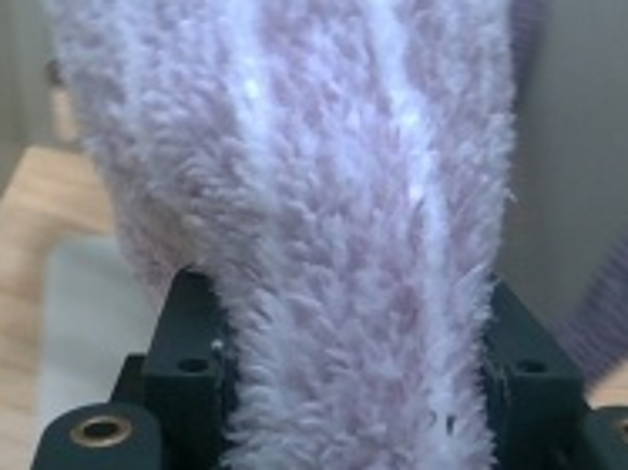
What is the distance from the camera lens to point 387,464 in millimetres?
74

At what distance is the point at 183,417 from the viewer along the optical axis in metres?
0.075

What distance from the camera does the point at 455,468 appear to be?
75 millimetres

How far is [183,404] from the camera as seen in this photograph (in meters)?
0.075

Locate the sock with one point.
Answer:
[317,226]

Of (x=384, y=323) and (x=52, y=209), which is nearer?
(x=384, y=323)

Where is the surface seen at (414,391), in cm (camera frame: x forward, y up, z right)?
(7.7, -1.7, 1.1)

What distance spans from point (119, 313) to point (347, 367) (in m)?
0.138

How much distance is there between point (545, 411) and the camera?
0.076 metres

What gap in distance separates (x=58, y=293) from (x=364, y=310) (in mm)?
147

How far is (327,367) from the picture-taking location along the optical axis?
0.256 ft

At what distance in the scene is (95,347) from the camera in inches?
7.58

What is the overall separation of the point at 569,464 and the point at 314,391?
26 millimetres

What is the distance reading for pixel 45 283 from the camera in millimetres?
206

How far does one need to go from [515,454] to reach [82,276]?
0.528ft

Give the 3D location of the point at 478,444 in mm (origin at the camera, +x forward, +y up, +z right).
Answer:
(77, -22, 17)
